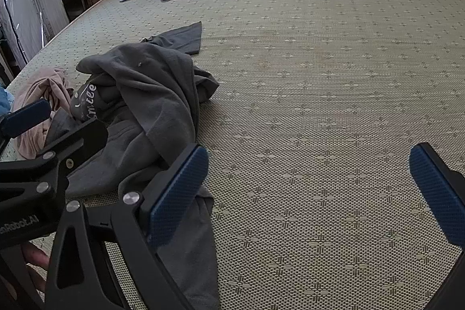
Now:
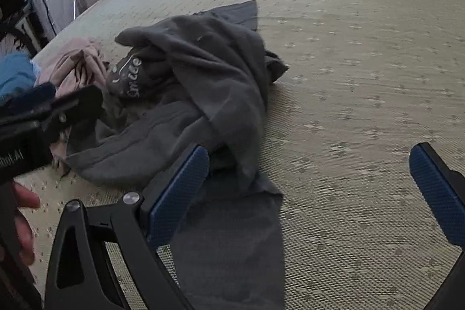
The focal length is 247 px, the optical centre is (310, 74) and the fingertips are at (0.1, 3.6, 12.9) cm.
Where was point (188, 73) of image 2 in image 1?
[132, 95]
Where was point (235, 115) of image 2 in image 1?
[166, 130]
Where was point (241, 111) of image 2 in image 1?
[170, 126]
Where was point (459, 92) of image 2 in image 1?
[389, 94]
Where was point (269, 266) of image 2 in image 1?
[204, 261]
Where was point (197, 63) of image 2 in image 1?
[138, 86]
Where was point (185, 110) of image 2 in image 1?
[130, 128]
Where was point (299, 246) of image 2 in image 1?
[228, 244]
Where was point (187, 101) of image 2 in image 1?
[132, 120]
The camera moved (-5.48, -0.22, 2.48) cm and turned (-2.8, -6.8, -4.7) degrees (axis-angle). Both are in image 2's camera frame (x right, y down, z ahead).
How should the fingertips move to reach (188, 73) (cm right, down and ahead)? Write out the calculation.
In image 1: (132, 95)
Lens distortion: too large to triangulate
Depth by eye: about 23.4 cm
Right of the camera: about -12.6 cm
Down from the camera: about -0.1 cm
Offset = (right, down, depth) - fingertips = (-12.6, -0.1, 23.4) - (0.1, 3.6, 12.9) = (-12.7, -3.7, 10.5) cm
Between the fingers? no
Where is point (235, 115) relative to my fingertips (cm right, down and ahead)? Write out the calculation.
In image 1: (166, 130)
Lens distortion: too large to triangulate
Depth by eye: about 20.2 cm
Right of the camera: about -6.4 cm
Down from the camera: about 3.5 cm
Offset = (right, down, depth) - fingertips = (-6.4, 3.5, 20.2) - (0.1, 3.6, 12.9) = (-6.5, -0.1, 7.3) cm
Between the fingers? no
